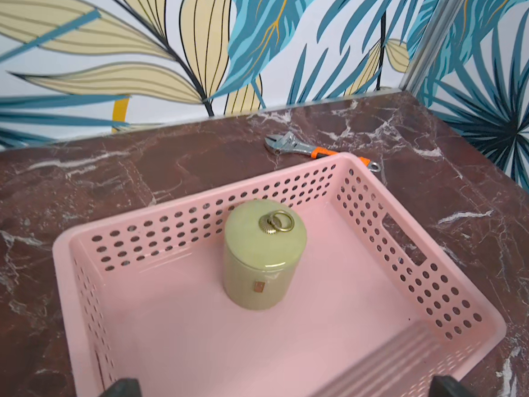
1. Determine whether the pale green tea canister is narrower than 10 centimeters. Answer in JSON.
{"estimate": true}
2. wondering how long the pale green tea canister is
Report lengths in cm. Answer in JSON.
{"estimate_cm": 10.9}
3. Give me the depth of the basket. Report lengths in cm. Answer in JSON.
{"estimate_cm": 29.0}
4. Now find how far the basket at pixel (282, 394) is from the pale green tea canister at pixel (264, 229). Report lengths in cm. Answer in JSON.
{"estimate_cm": 14.9}
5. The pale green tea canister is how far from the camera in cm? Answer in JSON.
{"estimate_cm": 28.2}
